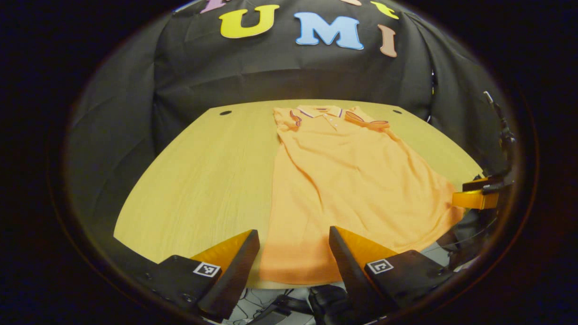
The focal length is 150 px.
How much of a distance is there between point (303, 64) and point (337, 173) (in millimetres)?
678

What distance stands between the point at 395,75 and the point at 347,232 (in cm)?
101.5

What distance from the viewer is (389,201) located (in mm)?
204

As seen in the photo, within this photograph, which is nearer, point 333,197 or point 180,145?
point 333,197

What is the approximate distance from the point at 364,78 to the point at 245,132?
0.73m

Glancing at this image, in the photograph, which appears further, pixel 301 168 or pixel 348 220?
pixel 301 168

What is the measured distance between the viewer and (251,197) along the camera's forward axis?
8.92 inches

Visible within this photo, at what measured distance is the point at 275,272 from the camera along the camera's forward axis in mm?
129

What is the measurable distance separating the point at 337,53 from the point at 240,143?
70.7cm

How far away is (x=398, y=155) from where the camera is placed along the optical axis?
30.3 cm

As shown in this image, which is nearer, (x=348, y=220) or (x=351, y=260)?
(x=351, y=260)

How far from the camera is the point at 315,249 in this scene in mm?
154

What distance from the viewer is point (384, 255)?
0.239 feet

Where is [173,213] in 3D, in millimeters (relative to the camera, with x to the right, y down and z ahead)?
(-202, 100, 190)

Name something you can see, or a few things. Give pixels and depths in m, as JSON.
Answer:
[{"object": "orange short-sleeved polo shirt", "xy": [348, 188], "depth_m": 0.234}, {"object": "pale wooden worktop", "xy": [202, 179], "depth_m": 0.263}]

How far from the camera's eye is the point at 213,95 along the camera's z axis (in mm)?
707

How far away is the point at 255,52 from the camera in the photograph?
0.56m

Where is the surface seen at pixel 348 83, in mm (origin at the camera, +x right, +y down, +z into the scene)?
(321, -492, 671)
